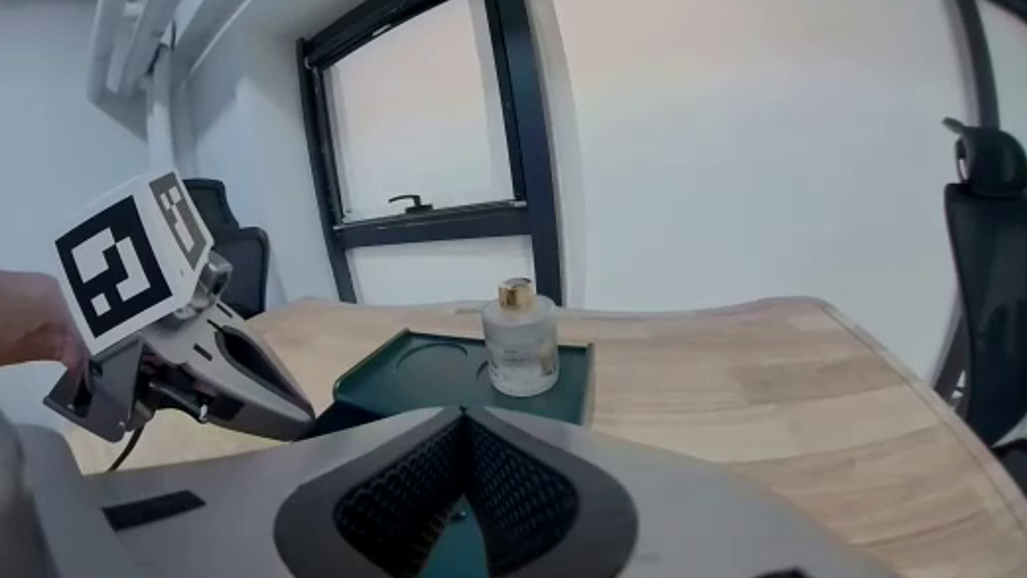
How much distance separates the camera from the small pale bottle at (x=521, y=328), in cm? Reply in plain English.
The distance between the lens and the small pale bottle at (x=521, y=328) is 23.2 cm.

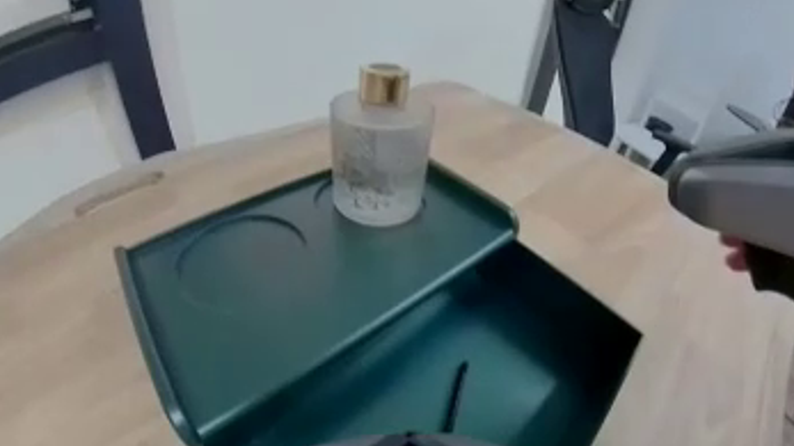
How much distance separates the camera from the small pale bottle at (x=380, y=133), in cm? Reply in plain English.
The distance between the lens and the small pale bottle at (x=380, y=133) is 18.8 cm.

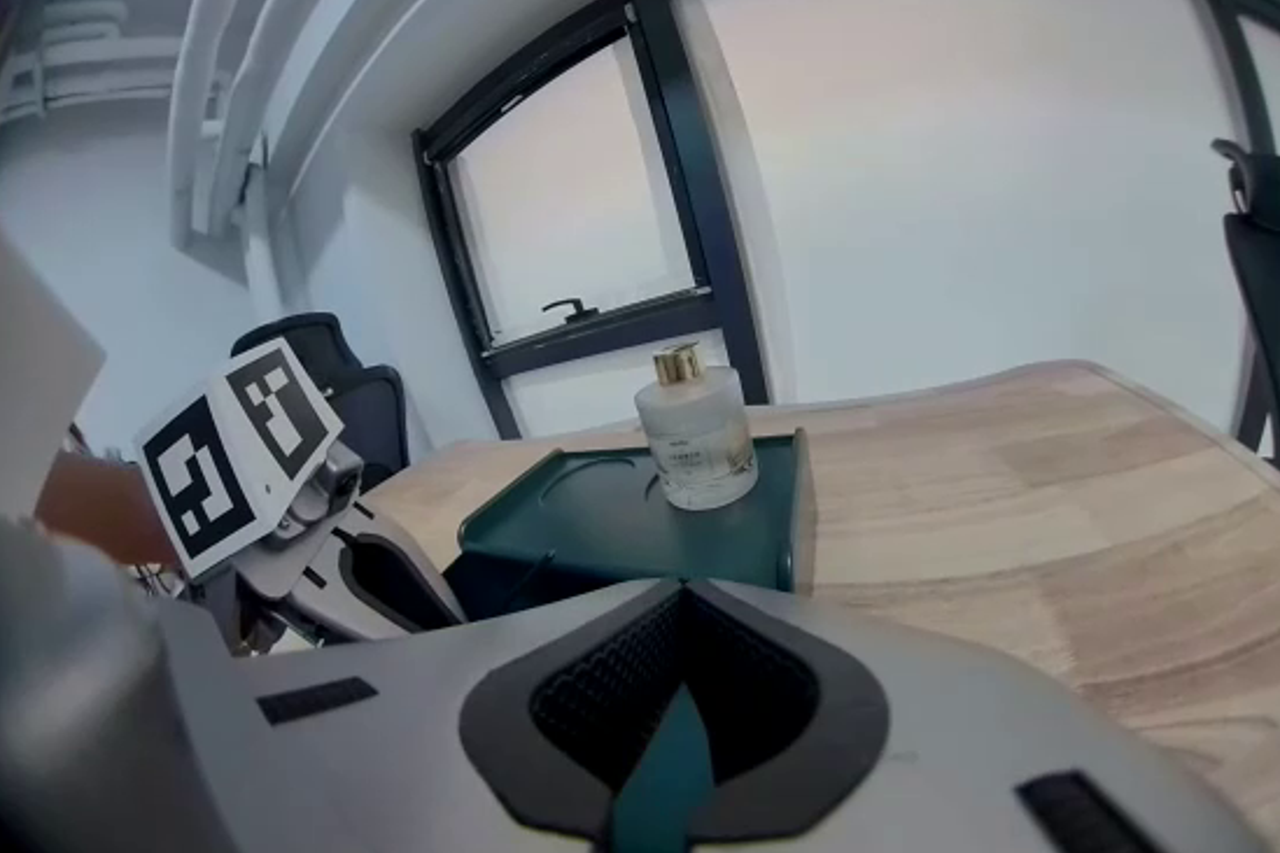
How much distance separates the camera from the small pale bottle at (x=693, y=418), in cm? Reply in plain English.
The distance between the lens and the small pale bottle at (x=693, y=418) is 19.2 cm.

